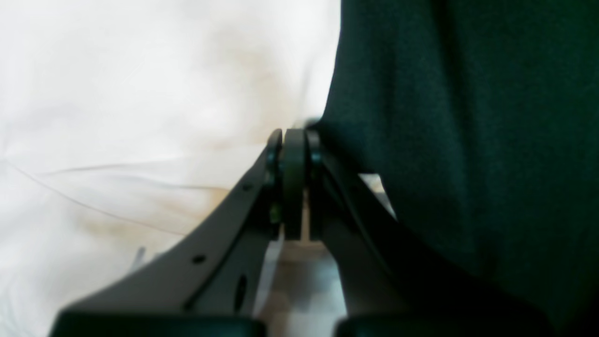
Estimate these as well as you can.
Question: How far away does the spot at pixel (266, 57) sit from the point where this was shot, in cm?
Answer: 11.7 cm

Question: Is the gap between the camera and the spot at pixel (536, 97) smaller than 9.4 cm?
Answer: no

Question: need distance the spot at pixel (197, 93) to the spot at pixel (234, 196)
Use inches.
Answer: 2.6 in

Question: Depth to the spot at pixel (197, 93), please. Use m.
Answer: 0.120 m

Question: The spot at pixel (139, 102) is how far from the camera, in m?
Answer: 0.120 m

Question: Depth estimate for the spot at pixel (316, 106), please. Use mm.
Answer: 122 mm

